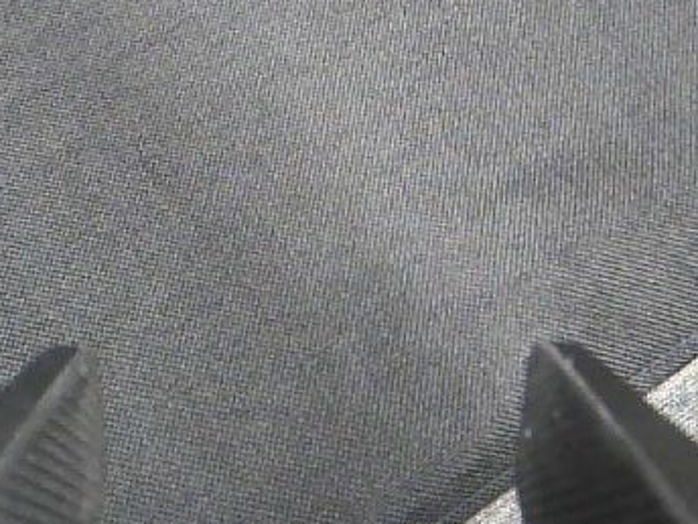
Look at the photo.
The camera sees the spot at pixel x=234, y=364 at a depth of 33.3 centimetres.
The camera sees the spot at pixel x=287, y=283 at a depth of 34.1 centimetres.
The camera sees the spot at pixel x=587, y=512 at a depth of 10.2 centimetres.
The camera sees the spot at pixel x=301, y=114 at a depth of 36.0 centimetres.
